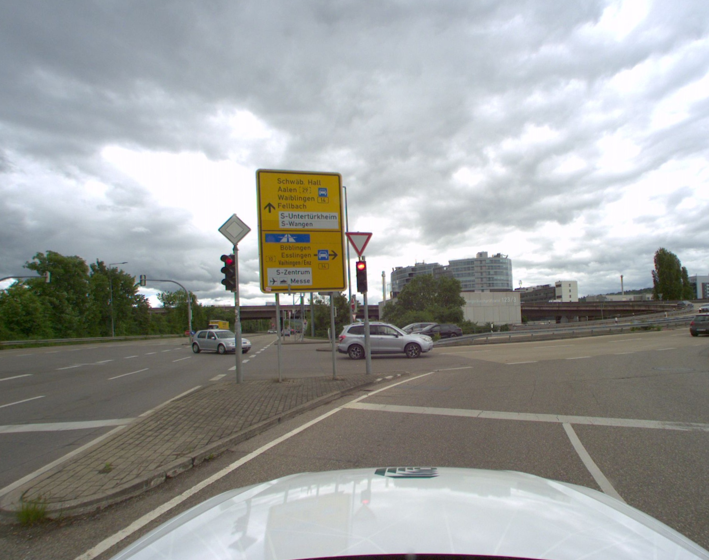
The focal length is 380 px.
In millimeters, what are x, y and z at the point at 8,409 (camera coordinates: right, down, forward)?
(-6615, 2507, 8029)

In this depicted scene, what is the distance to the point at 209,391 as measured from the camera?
862cm

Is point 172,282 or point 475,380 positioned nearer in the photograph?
point 475,380

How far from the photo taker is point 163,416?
6.22 m

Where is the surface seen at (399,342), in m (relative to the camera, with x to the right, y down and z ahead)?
(2.13, 2.85, 17.18)

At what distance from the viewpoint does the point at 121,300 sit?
61.7m

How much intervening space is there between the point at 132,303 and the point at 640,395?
69.7 meters

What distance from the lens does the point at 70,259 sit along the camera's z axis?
4907 cm

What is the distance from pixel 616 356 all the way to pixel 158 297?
86243 mm

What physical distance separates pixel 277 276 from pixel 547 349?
14697 millimetres

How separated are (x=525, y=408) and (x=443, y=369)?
20.2ft

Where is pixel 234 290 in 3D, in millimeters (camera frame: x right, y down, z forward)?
(-2984, 303, 10233)

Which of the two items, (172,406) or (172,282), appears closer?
(172,406)

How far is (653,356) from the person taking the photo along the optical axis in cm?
1324

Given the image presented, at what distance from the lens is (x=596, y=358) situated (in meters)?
13.6

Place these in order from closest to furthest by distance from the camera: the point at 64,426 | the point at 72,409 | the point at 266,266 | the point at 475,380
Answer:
the point at 64,426, the point at 72,409, the point at 475,380, the point at 266,266

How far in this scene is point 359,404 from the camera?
7021 millimetres

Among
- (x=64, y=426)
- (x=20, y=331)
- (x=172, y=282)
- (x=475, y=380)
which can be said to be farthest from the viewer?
(x=20, y=331)

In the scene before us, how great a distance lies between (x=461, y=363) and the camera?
13647mm

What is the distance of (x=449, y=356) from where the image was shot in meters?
16.6

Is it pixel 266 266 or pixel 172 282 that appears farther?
pixel 172 282

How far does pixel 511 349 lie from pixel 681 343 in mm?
8888

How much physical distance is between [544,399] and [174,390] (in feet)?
29.1
